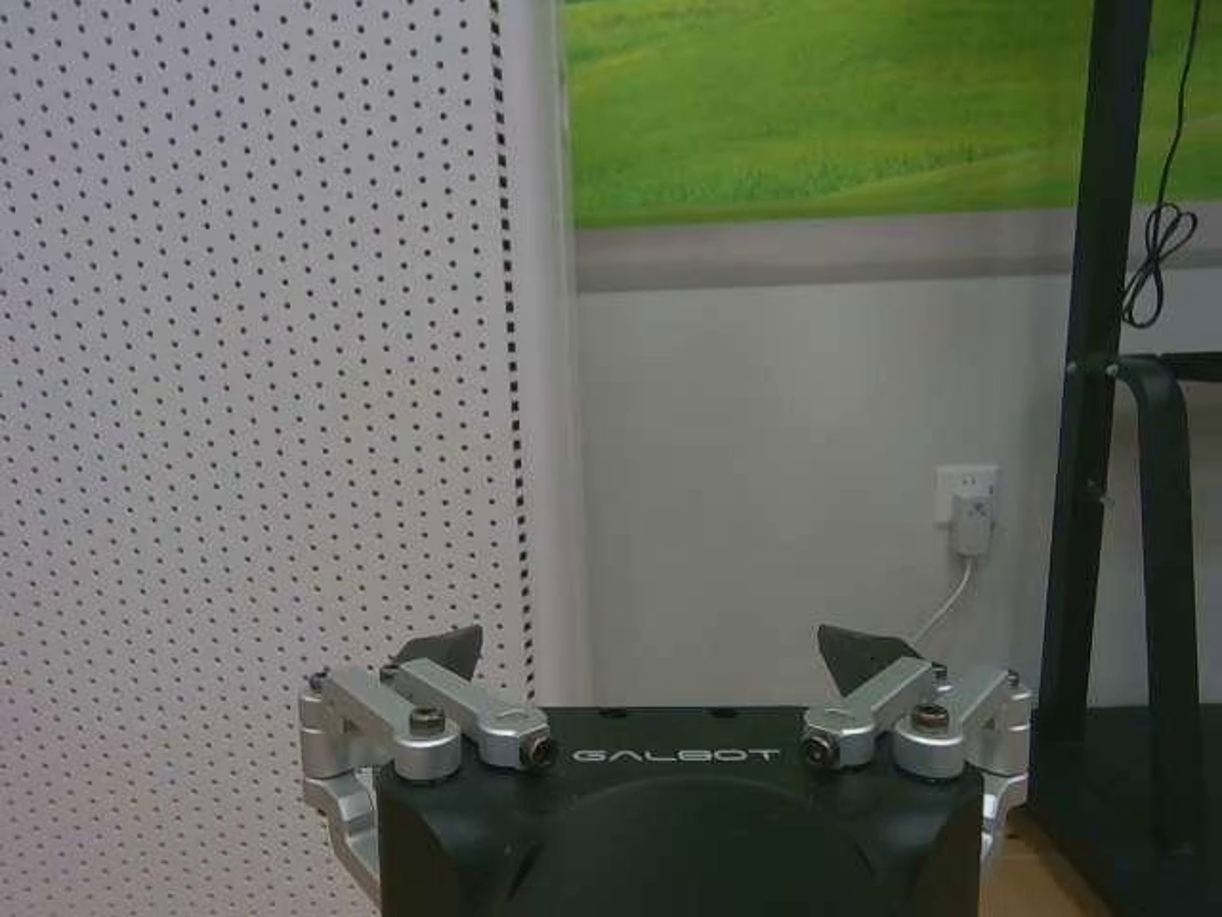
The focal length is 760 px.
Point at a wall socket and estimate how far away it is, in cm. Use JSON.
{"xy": [957, 478], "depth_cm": 104.2}
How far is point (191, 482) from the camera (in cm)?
54.3
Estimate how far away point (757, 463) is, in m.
1.06
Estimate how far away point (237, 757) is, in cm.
58.4
